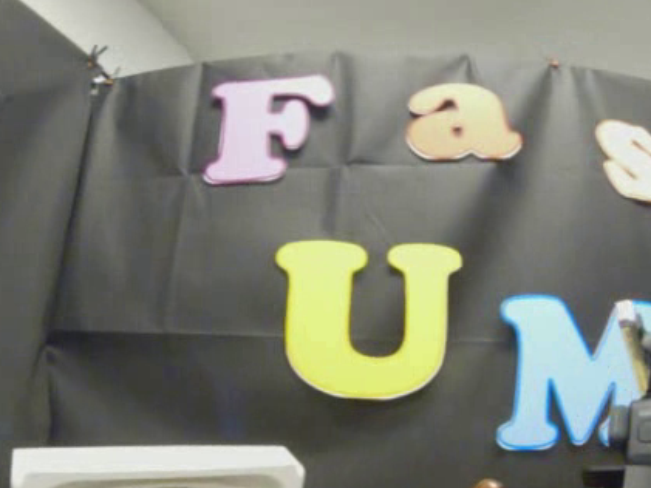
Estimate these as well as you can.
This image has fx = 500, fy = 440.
Between the spot at pixel (152, 125) and the spot at pixel (6, 342), the more distant from the lens is the spot at pixel (152, 125).
The z-distance from the camera to the spot at pixel (608, 363) is 82.0 cm.
The estimated depth of the spot at pixel (395, 326) from the camera is 91.0 cm.
Ranking the spot at pixel (101, 369) and the spot at pixel (486, 122) by depth, the farther comes out as the spot at pixel (486, 122).
